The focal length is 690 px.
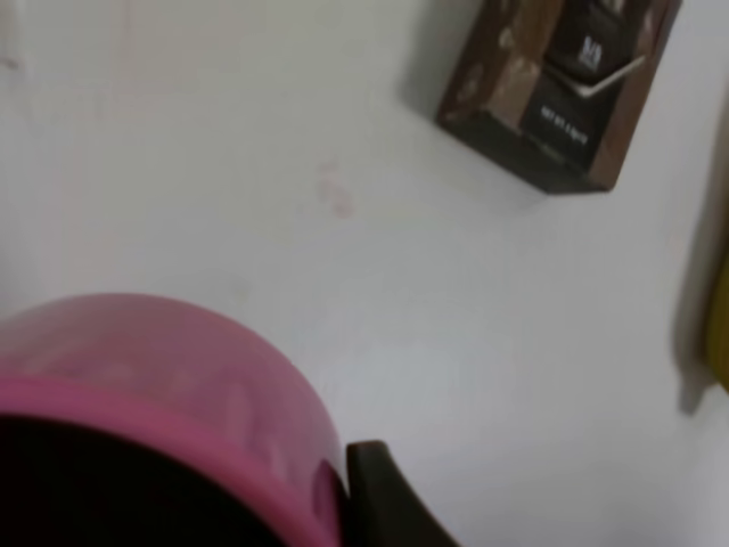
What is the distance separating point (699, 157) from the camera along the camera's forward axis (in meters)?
0.352

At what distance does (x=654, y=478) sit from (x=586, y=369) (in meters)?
0.081

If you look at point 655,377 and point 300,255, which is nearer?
point 300,255

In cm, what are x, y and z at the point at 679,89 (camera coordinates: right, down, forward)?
(15.3, -8.7, 33.9)

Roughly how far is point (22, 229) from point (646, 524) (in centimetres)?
32.4

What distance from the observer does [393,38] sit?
262 millimetres

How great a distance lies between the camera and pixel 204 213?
23.7 cm

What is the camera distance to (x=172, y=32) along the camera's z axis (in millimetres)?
226

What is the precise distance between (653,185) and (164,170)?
0.763ft

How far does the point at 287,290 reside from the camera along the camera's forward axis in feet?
0.833

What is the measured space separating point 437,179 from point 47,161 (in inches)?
5.60

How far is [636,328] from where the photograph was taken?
0.344m

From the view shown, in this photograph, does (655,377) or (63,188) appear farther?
(655,377)

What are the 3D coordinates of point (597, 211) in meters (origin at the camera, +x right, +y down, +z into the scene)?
(0.109, -0.027, 0.323)

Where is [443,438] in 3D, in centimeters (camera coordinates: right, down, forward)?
(3.4, 7.2, 29.6)

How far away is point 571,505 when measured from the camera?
0.336 metres

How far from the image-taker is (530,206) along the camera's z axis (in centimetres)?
30.3

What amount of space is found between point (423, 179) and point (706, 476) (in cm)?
24.5

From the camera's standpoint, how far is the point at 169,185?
0.758 feet

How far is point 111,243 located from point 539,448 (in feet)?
0.693

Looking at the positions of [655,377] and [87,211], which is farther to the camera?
[655,377]
